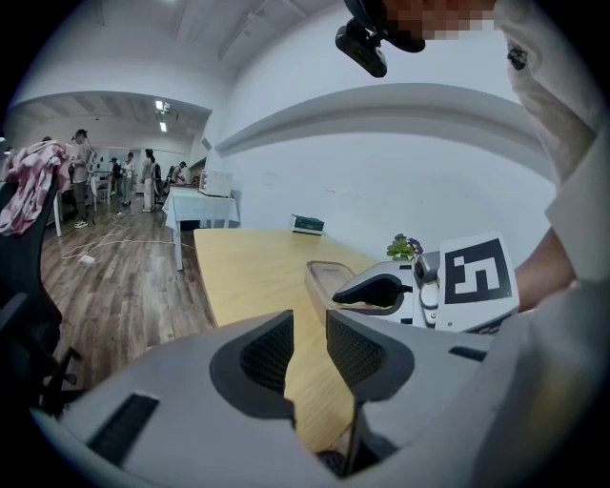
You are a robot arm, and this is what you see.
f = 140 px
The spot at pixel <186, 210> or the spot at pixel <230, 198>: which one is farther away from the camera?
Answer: the spot at pixel <230, 198>
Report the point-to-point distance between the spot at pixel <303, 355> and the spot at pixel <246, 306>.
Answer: 11.5 cm
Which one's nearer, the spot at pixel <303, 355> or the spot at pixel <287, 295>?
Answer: the spot at pixel <303, 355>
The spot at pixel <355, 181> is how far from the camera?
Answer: 66.5 cm
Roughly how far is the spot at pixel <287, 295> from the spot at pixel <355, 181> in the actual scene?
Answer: 63.4 cm
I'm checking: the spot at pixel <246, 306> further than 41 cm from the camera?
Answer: no
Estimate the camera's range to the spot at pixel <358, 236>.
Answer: 67.6 cm
